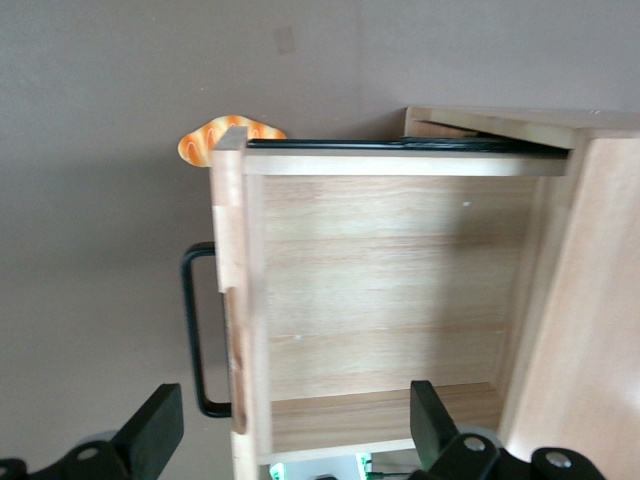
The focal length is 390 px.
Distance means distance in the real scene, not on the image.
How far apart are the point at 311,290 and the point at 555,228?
21.2 cm

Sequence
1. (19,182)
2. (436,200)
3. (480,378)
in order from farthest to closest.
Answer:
1. (19,182)
2. (480,378)
3. (436,200)

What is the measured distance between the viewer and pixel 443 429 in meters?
0.112

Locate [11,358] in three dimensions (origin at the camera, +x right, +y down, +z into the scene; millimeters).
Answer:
(-472, 171, 585)

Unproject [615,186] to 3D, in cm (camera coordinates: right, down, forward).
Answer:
(18.9, -3.8, 24.9)

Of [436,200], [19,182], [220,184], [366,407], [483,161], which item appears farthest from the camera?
[19,182]

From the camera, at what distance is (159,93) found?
0.483m

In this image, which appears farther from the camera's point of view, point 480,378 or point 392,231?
point 480,378

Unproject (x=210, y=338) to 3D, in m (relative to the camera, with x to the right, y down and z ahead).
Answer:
(-0.182, 0.150, 0.626)

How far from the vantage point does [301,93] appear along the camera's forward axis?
1.672 ft

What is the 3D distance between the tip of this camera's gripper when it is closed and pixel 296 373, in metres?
0.263

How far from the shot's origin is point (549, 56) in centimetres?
54.1

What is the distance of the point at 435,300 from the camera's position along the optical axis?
1.330ft

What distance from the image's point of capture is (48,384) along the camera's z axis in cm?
61.2

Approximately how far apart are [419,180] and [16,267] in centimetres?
55.3

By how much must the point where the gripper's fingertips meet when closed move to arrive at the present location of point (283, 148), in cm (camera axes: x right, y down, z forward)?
(-1.7, -12.4, 12.2)

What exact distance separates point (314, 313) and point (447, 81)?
1.227 feet

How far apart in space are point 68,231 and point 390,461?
2.374 ft

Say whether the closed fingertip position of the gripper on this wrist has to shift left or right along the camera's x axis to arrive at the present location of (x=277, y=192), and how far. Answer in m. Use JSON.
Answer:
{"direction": "left", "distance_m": 0.027}

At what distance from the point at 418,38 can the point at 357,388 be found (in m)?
0.446

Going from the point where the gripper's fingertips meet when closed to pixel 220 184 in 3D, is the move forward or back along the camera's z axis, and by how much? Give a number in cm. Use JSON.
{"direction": "forward", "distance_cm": 6.3}

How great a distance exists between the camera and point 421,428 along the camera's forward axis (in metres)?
0.128

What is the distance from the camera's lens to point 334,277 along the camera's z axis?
37.6 centimetres

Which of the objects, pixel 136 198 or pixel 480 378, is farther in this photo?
pixel 136 198

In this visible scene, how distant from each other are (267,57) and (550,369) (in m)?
0.456

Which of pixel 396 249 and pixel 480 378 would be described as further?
pixel 480 378

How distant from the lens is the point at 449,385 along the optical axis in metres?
0.456
